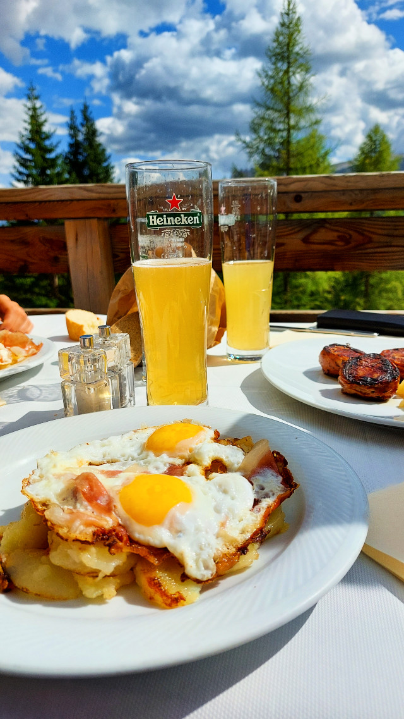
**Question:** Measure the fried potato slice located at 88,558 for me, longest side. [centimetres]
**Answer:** Approximately 4.4 centimetres.

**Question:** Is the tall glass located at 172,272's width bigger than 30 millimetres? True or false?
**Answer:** True

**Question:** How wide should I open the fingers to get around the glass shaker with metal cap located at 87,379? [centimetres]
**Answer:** Approximately 4.6 centimetres.

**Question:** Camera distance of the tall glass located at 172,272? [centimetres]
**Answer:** I'd estimate 56.8 centimetres.

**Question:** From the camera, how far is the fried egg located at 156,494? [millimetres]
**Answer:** Looks like 366 millimetres.

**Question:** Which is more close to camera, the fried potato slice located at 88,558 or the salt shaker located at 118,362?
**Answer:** That's the fried potato slice.

